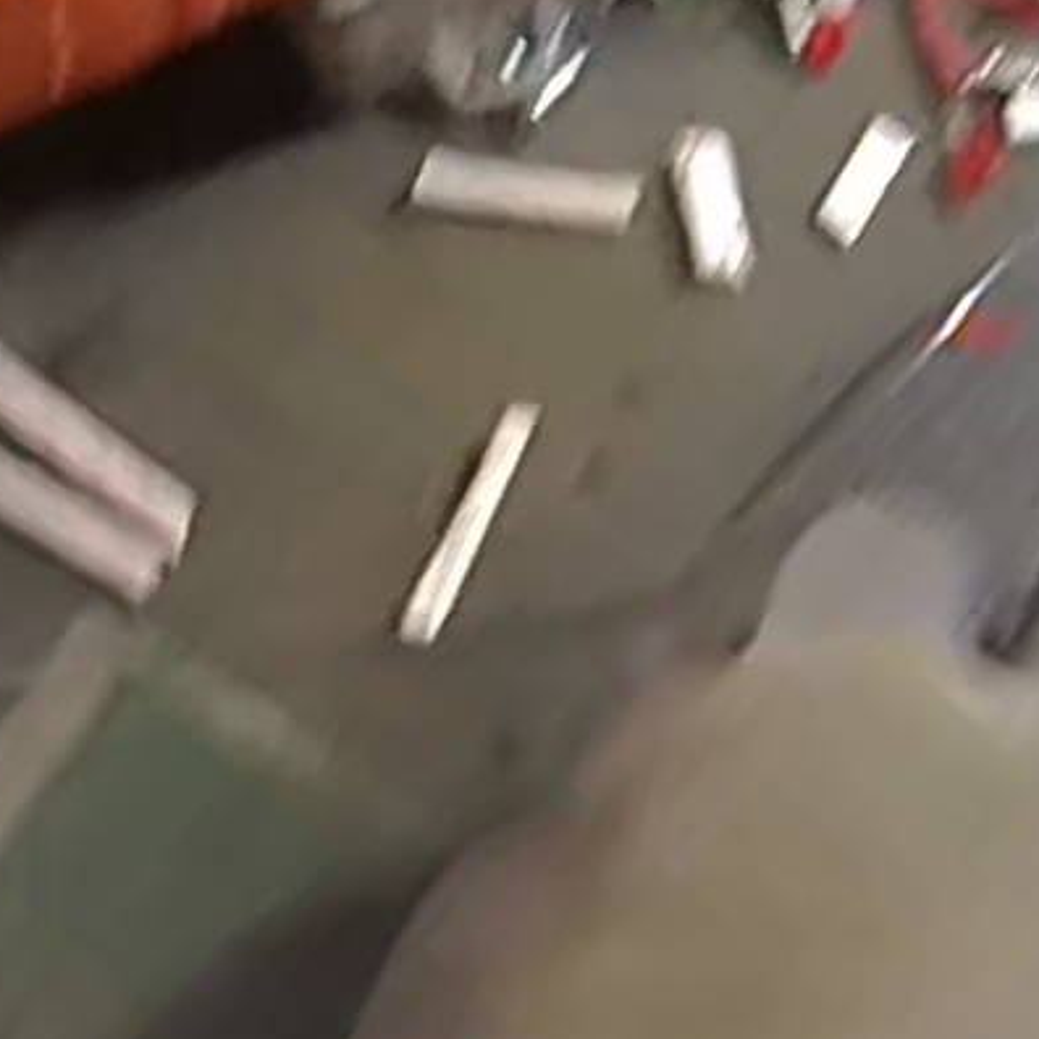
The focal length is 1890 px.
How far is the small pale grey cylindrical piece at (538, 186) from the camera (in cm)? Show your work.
Endpoints: (413, 177), (636, 209)
Real size ≈ 3.5 cm
Apparent size = √((636 - 413)² + (209 - 177)²) = 225 px
Distance from the camera = focal length × real size / apparent size = 1890 × 3.5 / 225 = 29.4 cm
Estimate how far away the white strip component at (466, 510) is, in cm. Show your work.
Endpoints: (526, 403), (408, 646)
Real size ≈ 3.8 cm
Apparent size = √((526 - 408)² + (646 - 403)²) = 270 px
Distance from the camera = focal length × real size / apparent size = 1890 × 3.8 / 270 = 26.6 cm
